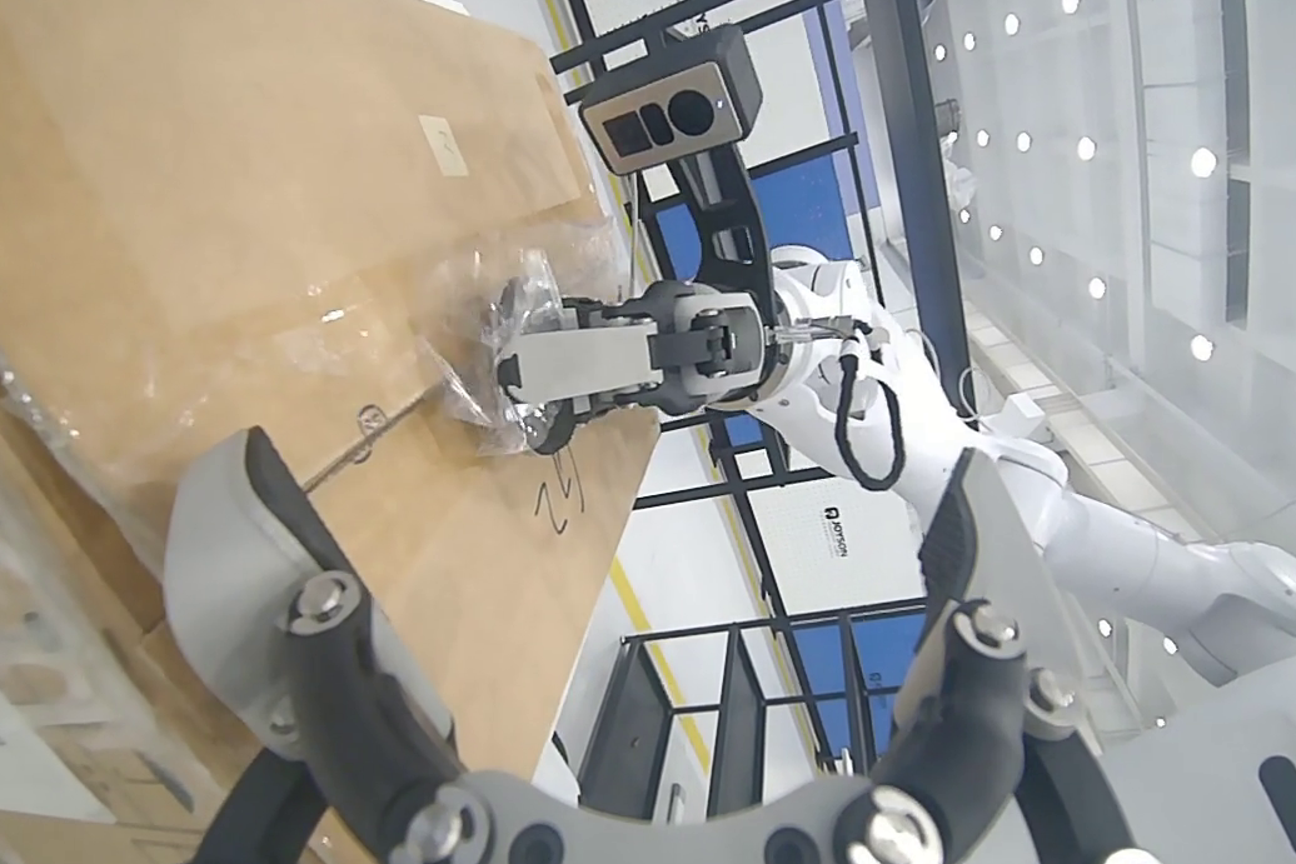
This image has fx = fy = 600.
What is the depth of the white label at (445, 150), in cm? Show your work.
Physical size: about 2.0 cm
Endpoints: (431, 117), (456, 175)
Apparent size = sqrt((456 - 431)^2 + (175 - 117)^2) = 63 px
Depth = focal length * physical size / apparent size = 600 * 2.0 / 63 = 19.0 cm
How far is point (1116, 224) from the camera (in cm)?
438.2
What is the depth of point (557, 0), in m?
2.701
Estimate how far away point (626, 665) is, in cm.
188.5
